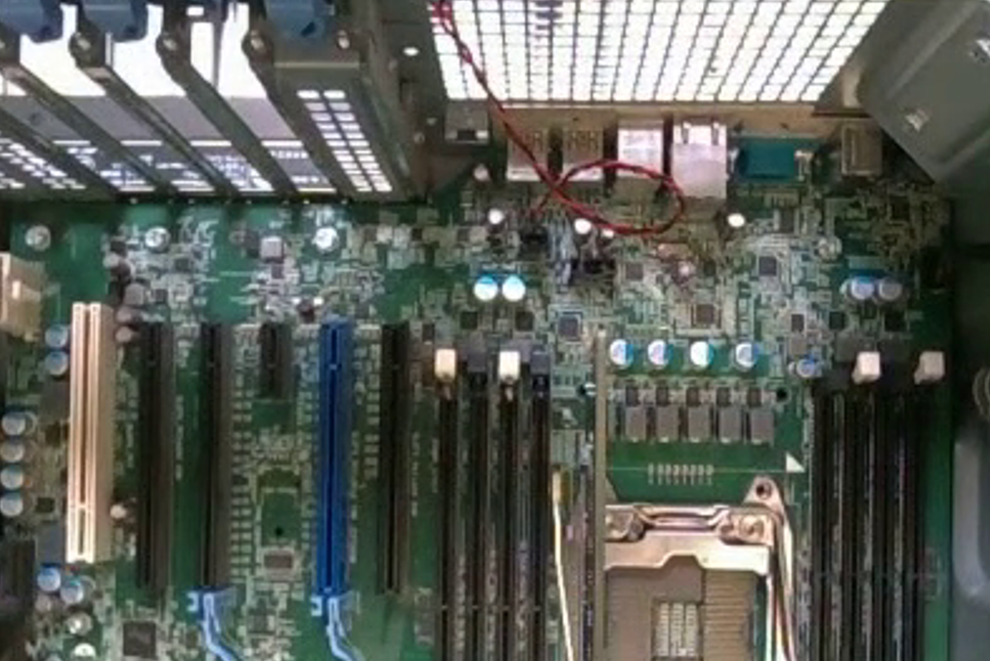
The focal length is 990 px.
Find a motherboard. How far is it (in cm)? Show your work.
Location: (388, 491)
Edges: (28, 579), (947, 528)
Span in pixels = √((947 - 28)² + (579 - 528)²) = 920 px
True span ≈ 30.7 cm
Depth = focal length · true span / span in pixels = 990 · 30.7 / 920 = 33.0 cm
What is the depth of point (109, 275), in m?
0.338
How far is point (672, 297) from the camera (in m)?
0.333
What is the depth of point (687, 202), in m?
0.312
